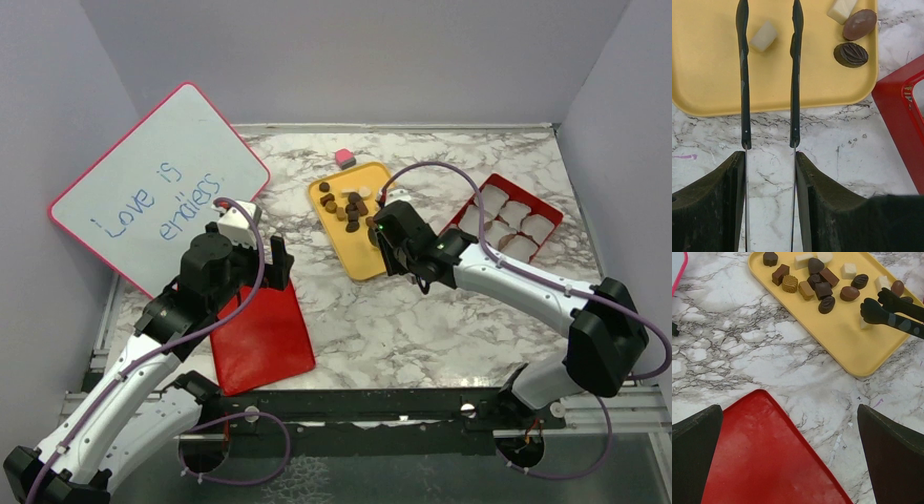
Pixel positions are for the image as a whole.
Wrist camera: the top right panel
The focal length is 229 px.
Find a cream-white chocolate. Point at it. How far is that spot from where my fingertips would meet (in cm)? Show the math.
Where the fingertips would meet: pixel (770, 156), depth ≈ 14.9 cm
Cream-white chocolate: pixel (764, 36), depth ≈ 21.4 cm
Forward = object depth - fingertip depth = 21.4 - 14.9 = 6.5 cm
Right of the fingertips ≈ -0.8 cm
Down from the fingertips ≈ -10.4 cm
Straight-line distance = sqrt(forward^2 + right^2 + down^2) = sqrt(6.5^2 + (-0.8)^2 + (-10.4)^2) = 12.3 cm
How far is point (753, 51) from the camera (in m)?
0.238
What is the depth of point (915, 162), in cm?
25.0
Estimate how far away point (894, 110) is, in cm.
23.4
